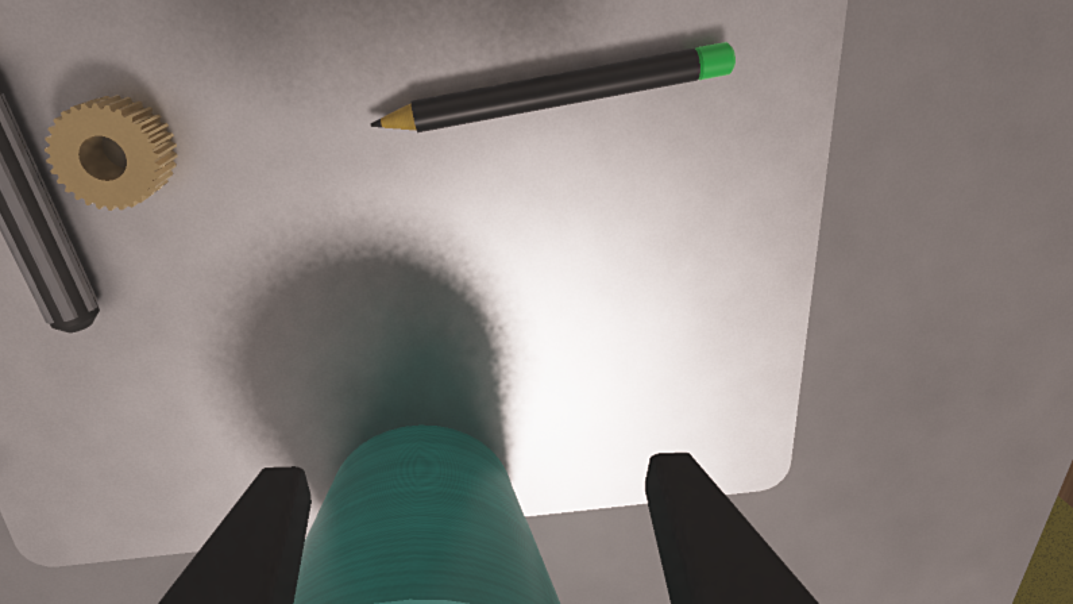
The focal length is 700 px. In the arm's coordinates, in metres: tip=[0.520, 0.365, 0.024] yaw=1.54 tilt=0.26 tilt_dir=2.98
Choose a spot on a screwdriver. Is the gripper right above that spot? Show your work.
Screwdriver: at (11, 183)
Spot straight below the gripper: (462, 271)
Offset right in the image: about -0.115 m
Offset up in the image: about 0.034 m
Image right, in the arm's axes = (cos(yaw), sin(yaw)) = (cos(1.54), sin(1.54)) = (0.031, 1.000)
Image up, in the arm's axes = (-sin(yaw), cos(yaw)) = (-1.000, 0.031)
Move = offset right * image right + offset up * image up = -0.115 * (0.031, 1.000) + 0.034 * (-1.000, 0.031) = (-0.038, -0.114) m
Target = tip + move = (0.520, 0.365) + (-0.038, -0.114) = (0.482, 0.251) m
Distance to move = sqrt((-0.038)^2 + (-0.114)^2) = 0.120 m
Lined up (within 0.02 m)? 0.120 >= 0.02, so no
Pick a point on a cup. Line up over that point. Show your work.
Cup: at (423, 527)
Spot straight below the gripper: (462, 271)
Offset right in the image: about -0.013 m
Offset up in the image: about -0.046 m
Image right, in the arm's axes = (cos(yaw), sin(yaw)) = (cos(1.54), sin(1.54)) = (0.031, 1.000)
Image up, in the arm's axes = (-sin(yaw), cos(yaw)) = (-1.000, 0.031)
Move = offset right * image right + offset up * image up = -0.013 * (0.031, 1.000) + (-0.046) * (-1.000, 0.031) = (0.046, -0.014) m
Target = tip + move = (0.520, 0.365) + (0.046, -0.014) = (0.566, 0.351) m
Distance to move = sqrt(0.046^2 + (-0.014)^2) = 0.048 m
Lined up already (within 0.02 m)? 0.048 >= 0.02, so no
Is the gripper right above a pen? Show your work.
Pen: at (562, 88)
Spot straight below the gripper: (462, 271)
Offset right in the image: about 0.028 m
Offset up in the image: about 0.055 m
Image right, in the arm's axes = (cos(yaw), sin(yaw)) = (cos(1.54), sin(1.54)) = (0.031, 1.000)
Image up, in the arm's axes = (-sin(yaw), cos(yaw)) = (-1.000, 0.031)
Move = offset right * image right + offset up * image up = 0.028 * (0.031, 1.000) + 0.055 * (-1.000, 0.031) = (-0.054, 0.030) m
Target = tip + move = (0.520, 0.365) + (-0.054, 0.030) = (0.466, 0.395) m
Distance to move = sqrt((-0.054)^2 + 0.030^2) = 0.062 m
Lined up (within 0.02 m)? 0.062 >= 0.02, so no
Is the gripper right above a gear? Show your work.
Gear: at (92, 162)
Spot straight below the gripper: (462, 271)
Offset right in the image: about -0.096 m
Offset up in the image: about 0.038 m
Image right, in the arm's axes = (cos(yaw), sin(yaw)) = (cos(1.54), sin(1.54)) = (0.031, 1.000)
Image up, in the arm's axes = (-sin(yaw), cos(yaw)) = (-1.000, 0.031)
Move = offset right * image right + offset up * image up = -0.096 * (0.031, 1.000) + 0.038 * (-1.000, 0.031) = (-0.041, -0.095) m
Target = tip + move = (0.520, 0.365) + (-0.041, -0.095) = (0.479, 0.270) m
Distance to move = sqrt((-0.041)^2 + (-0.095)^2) = 0.103 m
Lined up (within 0.02 m)? 0.103 >= 0.02, so no
